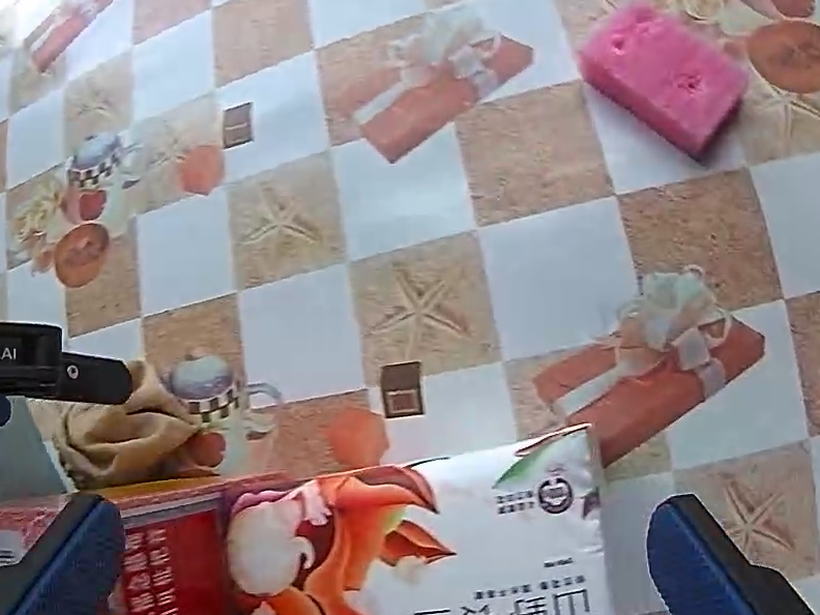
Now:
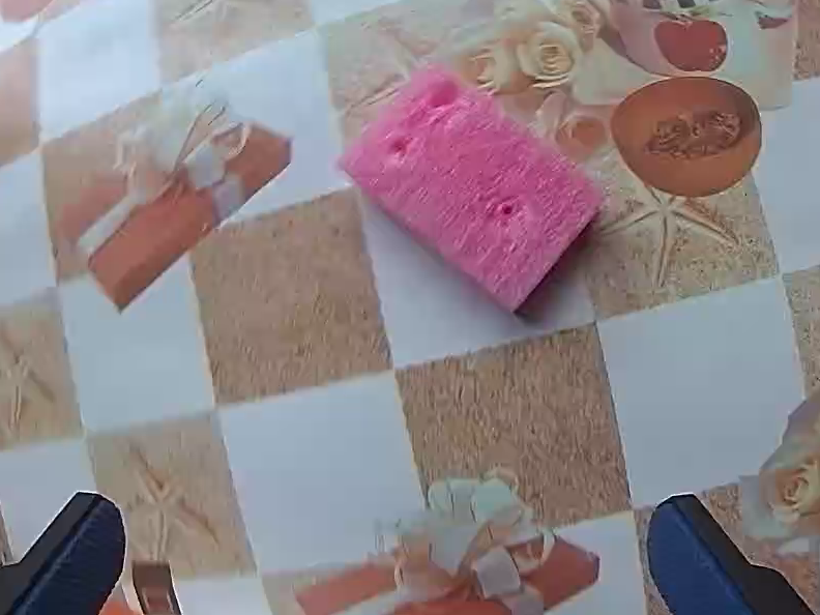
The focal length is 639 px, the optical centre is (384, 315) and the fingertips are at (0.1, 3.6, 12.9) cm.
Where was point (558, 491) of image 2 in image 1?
[733, 282]
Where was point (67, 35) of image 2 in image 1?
out of view
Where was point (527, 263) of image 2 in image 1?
[706, 116]
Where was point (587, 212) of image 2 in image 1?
[740, 88]
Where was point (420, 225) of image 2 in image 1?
[637, 89]
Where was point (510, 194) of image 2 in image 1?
[692, 74]
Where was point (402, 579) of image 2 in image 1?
[621, 356]
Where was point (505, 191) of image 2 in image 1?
[689, 72]
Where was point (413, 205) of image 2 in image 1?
[632, 76]
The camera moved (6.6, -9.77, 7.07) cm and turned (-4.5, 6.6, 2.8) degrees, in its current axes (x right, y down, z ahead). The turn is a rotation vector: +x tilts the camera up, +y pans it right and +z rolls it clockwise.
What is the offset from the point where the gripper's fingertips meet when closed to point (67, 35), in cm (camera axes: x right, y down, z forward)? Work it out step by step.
Same point in image 1: out of view, so can't triangulate
Estimated depth: about 24.4 cm
Right of the camera: about -14.4 cm
Down from the camera: about -12.7 cm
From the fingertips = (right, down, depth) - fingertips = (-14.4, -12.7, 24.4) - (0.1, 3.6, 12.9) = (-14.5, -16.3, 11.5) cm
Between the fingers? no
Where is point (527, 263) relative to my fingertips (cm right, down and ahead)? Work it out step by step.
Same point in image 1: (706, 116)
Lens distortion: too large to triangulate
Estimated depth: about 17.9 cm
Right of the camera = (x - centre x) * depth / focal length = (527 - 384) * 17.9 / 639 = 4.0 cm
Down from the camera = (y - centre y) * depth / focal length = (263 - 315) * 17.9 / 639 = -1.5 cm
From the fingertips = (right, down, depth) - fingertips = (4.0, -1.5, 17.9) - (0.1, 3.6, 12.9) = (3.9, -5.1, 5.0) cm
Between the fingers? no
